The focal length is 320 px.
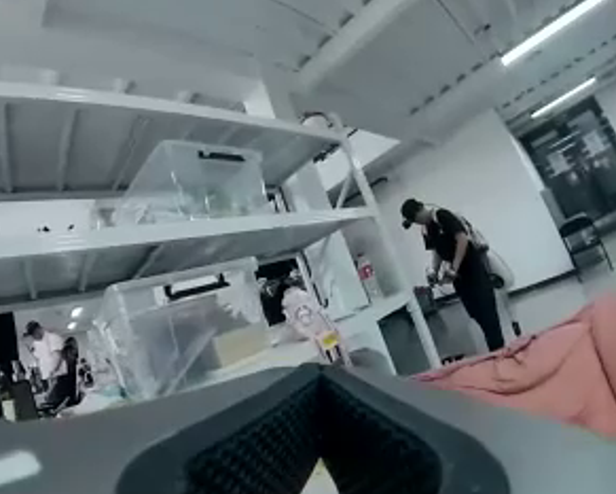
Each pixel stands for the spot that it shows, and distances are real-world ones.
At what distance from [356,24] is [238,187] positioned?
68.45 inches

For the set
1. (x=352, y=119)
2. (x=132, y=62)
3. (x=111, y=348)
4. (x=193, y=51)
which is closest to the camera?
(x=111, y=348)

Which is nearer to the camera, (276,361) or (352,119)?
(276,361)

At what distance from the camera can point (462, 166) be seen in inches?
178.25

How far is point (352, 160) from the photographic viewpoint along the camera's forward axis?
1561mm

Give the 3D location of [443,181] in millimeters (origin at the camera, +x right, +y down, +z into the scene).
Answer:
(2146, -1013, 4724)

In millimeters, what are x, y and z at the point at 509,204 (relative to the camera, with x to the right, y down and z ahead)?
(2946, -565, 4161)

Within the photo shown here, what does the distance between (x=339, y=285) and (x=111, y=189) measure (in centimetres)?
125.3

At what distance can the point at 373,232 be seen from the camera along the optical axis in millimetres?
1528

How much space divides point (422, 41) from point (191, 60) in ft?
6.765

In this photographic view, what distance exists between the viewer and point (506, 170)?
414.3 cm

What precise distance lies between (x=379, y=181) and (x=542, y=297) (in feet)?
10.320

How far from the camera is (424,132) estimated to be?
419.0cm

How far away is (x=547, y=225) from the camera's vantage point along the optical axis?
151.75 inches

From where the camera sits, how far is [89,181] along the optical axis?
117.7 centimetres

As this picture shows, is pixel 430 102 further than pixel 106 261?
Yes

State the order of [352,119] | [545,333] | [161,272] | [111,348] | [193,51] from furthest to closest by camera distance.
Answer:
[352,119]
[193,51]
[161,272]
[111,348]
[545,333]

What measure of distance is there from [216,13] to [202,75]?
1.322 ft

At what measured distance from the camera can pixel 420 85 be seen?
322.9 cm

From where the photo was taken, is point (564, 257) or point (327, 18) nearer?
point (327, 18)

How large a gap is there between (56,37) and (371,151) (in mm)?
3924

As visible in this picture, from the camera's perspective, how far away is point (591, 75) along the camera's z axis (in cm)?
343.4

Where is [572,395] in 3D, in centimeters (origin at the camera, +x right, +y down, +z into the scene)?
(58.4, 35.4, 56.9)
